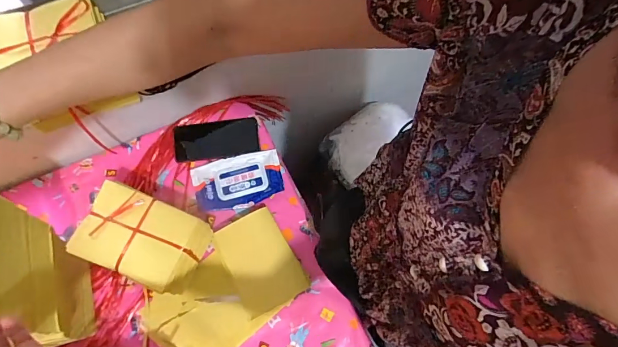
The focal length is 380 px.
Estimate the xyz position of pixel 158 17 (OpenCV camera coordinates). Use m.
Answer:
(-0.123, -0.128, 0.306)

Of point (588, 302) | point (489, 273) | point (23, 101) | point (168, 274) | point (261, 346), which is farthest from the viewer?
point (261, 346)

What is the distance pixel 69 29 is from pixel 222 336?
0.524 m

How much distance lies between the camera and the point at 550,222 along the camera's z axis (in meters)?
0.208

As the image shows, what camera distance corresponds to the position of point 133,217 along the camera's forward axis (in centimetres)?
57.1

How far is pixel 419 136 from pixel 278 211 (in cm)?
42.0

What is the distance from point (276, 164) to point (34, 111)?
1.540 feet

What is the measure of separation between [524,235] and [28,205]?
815mm

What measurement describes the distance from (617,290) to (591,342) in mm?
39

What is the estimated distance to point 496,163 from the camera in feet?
0.824

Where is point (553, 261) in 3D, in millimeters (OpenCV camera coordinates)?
(135, 49, 207)

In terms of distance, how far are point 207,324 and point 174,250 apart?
16.3 cm

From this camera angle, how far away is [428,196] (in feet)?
1.010

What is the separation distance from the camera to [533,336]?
0.745ft

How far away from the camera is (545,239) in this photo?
8.34 inches

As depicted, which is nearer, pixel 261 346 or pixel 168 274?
pixel 168 274

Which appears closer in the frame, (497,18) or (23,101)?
(497,18)

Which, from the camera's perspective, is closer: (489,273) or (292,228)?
(489,273)

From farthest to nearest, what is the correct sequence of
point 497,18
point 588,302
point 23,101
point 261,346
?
point 261,346 > point 23,101 > point 497,18 > point 588,302

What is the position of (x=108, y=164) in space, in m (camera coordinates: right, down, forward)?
(-0.393, -0.018, 0.734)

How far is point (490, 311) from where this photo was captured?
0.257m

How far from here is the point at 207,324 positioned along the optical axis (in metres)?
0.645

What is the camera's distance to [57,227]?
699mm
